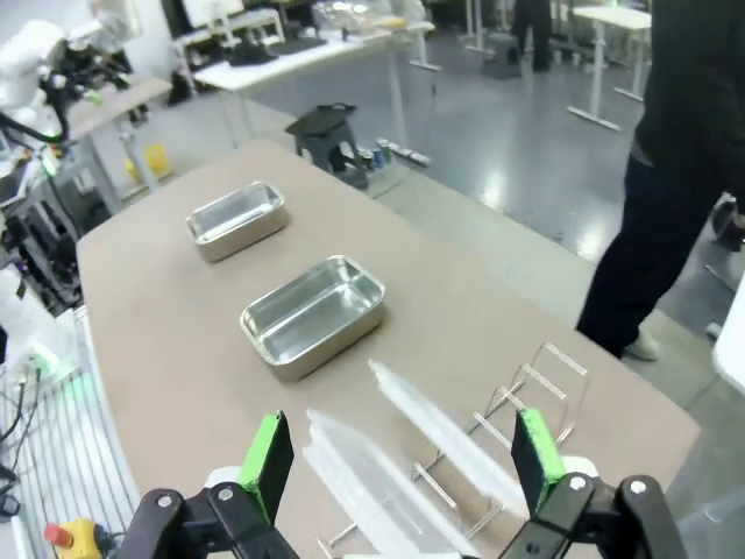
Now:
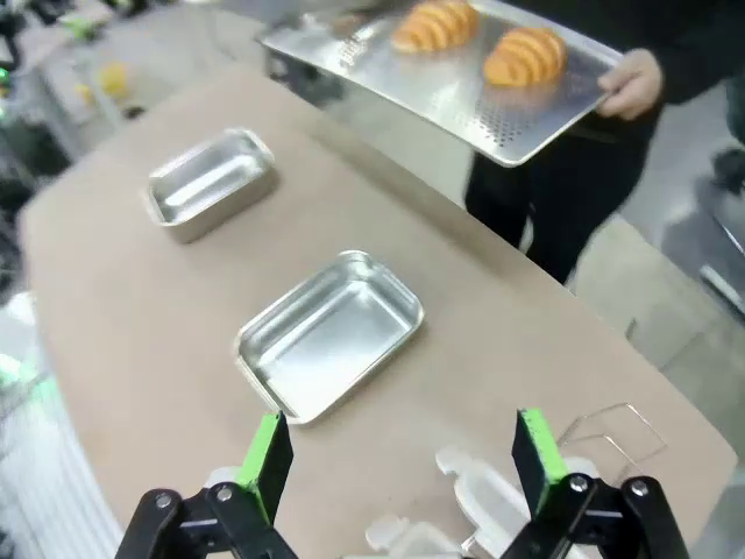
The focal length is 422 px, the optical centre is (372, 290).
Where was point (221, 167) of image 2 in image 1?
[245, 213]
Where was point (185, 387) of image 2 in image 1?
[200, 357]
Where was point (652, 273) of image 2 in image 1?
[653, 329]
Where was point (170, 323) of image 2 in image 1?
[195, 314]
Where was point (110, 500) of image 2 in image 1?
[121, 442]
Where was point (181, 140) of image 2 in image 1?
[216, 192]
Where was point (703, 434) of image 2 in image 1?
[650, 399]
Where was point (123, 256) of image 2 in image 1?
[163, 271]
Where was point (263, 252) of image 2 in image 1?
[273, 266]
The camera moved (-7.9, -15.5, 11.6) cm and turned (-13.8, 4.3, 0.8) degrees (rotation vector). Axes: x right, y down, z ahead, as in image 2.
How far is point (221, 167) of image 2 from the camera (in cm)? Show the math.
Match in image 1: (245, 213)
Lens distortion: too large to triangulate
Estimated depth ≈ 64.5 cm
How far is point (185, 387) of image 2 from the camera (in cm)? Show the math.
Match in image 1: (200, 357)
Lens distortion: too large to triangulate
Estimated depth ≈ 46.6 cm
